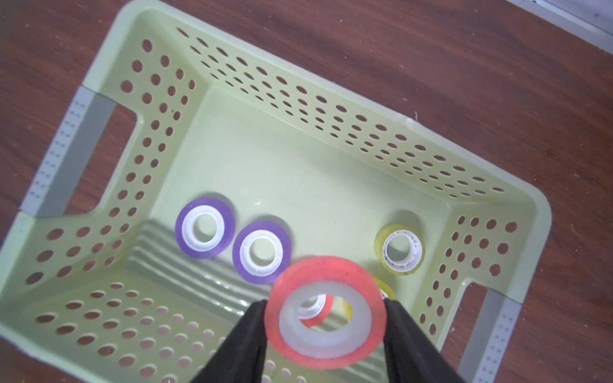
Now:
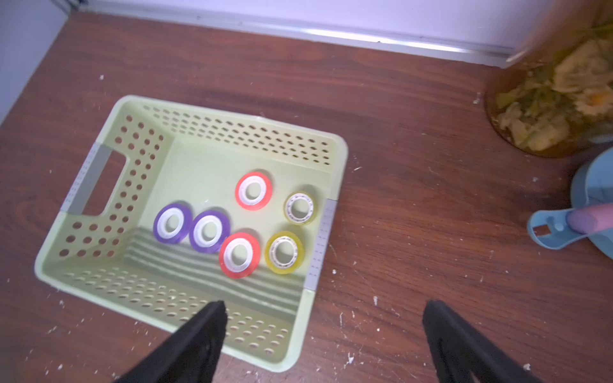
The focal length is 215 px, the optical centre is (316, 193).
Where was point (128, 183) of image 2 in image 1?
[139, 159]
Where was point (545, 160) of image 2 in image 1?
out of view
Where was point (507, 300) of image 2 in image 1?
out of view
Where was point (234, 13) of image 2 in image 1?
out of view
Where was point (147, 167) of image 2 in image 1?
[168, 132]
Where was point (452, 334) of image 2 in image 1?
on the gripper
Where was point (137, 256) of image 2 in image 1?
[150, 264]
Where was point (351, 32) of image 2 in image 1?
out of view
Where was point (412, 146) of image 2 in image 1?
[558, 190]
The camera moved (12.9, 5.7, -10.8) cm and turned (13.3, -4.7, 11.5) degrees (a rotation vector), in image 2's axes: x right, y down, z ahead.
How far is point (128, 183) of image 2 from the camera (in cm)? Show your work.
Same point in image 1: (139, 159)
Lens distortion: small
With the camera's turn undone = (139, 159) rotated by (-13.3, 4.7, -11.5) degrees = (167, 242)
Shift in y = 242 - 183 = 59 px
Pixels from centre = 242 - 193 = 49 px
Depth = (focal length * move down - pixels from centre * move ahead) / shift = (215 * 5.7 - 49 * (-10.8)) / 59 = (1225.5 - (-529.2)) / 59 = 1754.7 / 59 = 29.7 cm
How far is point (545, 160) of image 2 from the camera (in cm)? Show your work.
Same point in image 1: out of view, so can't triangulate
Estimated depth ~ 28.6 cm
